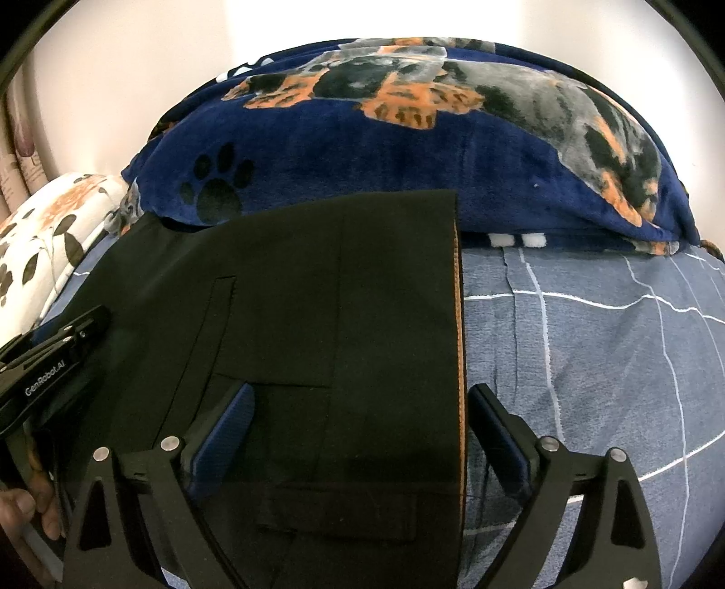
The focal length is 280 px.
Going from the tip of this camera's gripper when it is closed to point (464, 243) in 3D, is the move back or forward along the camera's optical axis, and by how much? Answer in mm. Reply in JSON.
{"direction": "forward", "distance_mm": 47}

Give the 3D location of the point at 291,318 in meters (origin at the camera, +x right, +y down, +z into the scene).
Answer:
(-0.029, 0.004, 0.113)

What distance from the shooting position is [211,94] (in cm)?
20.9

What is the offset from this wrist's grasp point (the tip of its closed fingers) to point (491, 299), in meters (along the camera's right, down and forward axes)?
(0.073, -0.041, 0.018)

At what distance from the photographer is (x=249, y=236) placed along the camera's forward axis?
14.0cm

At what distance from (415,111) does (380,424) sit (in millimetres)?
172

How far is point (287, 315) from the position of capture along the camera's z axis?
0.374 feet

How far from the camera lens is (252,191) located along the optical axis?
0.579ft

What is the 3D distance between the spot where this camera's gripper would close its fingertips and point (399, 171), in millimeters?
124

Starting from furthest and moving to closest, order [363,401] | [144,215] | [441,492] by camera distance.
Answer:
[144,215] → [363,401] → [441,492]

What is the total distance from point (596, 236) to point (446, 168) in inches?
5.12

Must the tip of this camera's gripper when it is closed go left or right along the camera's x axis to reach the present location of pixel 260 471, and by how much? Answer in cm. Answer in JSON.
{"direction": "left", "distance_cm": 3.8}

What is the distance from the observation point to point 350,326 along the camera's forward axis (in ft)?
0.334

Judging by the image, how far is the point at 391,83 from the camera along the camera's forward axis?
0.146 metres

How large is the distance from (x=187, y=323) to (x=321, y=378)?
8.9 centimetres

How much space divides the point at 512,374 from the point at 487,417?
0.145 feet

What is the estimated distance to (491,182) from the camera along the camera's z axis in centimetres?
14.7

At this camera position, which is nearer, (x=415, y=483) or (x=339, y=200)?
(x=415, y=483)

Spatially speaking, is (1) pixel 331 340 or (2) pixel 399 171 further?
(2) pixel 399 171

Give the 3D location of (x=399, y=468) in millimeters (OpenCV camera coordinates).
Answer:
(11, 49, 75)

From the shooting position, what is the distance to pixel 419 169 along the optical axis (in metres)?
0.152

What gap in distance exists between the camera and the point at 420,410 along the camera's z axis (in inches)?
3.20

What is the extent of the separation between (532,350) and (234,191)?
21.9 centimetres

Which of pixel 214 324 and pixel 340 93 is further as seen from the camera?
pixel 340 93

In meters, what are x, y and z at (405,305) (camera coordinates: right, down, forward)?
(0.015, -0.001, 0.097)

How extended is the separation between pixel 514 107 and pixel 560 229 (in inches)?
3.54

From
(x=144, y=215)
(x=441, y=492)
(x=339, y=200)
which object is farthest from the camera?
(x=144, y=215)
